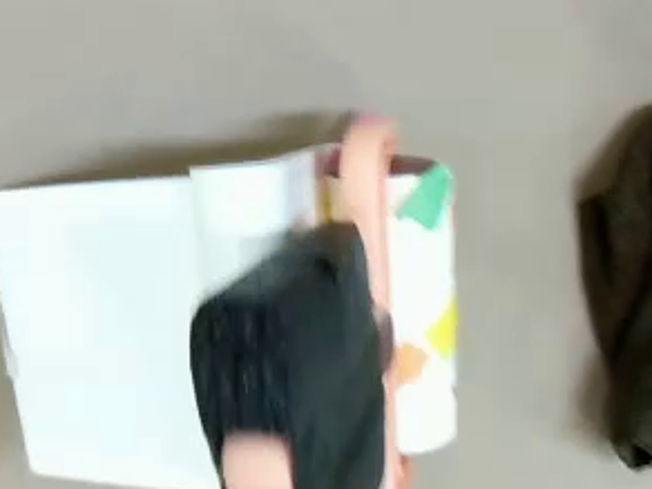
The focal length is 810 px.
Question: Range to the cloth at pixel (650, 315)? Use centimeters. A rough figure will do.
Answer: Somewhere near 39 cm.

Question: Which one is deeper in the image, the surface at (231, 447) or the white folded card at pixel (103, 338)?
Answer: It's the white folded card at pixel (103, 338).

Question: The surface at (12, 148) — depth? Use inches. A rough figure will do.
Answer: It's about 10 in away.

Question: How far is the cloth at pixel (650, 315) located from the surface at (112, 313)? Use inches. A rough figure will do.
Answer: Best guess: 11 in.

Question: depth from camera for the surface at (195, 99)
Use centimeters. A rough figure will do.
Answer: It's roughly 29 cm from the lens.

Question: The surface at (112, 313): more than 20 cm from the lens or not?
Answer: yes

